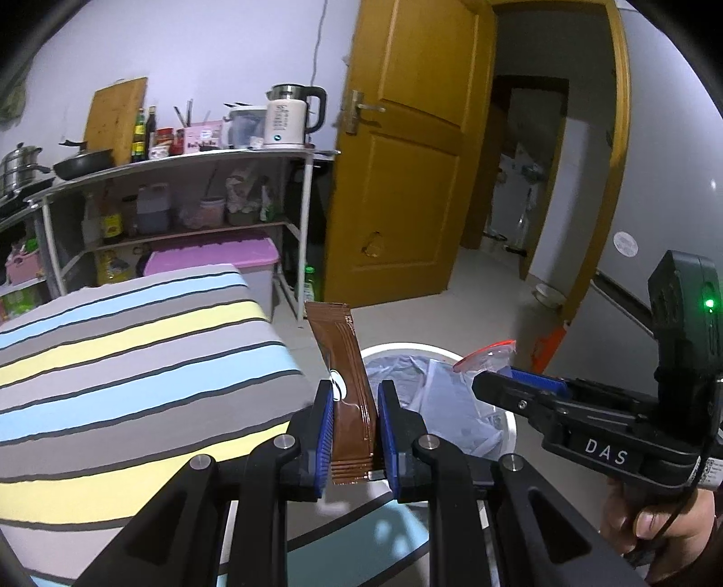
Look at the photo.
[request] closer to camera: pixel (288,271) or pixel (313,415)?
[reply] Pixel (313,415)
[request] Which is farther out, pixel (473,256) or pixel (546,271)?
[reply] Pixel (473,256)
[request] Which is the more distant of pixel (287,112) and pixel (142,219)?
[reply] Pixel (142,219)
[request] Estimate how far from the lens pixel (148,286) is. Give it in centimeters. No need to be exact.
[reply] About 36 cm
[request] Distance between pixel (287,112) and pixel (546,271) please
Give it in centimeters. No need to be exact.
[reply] About 233 cm
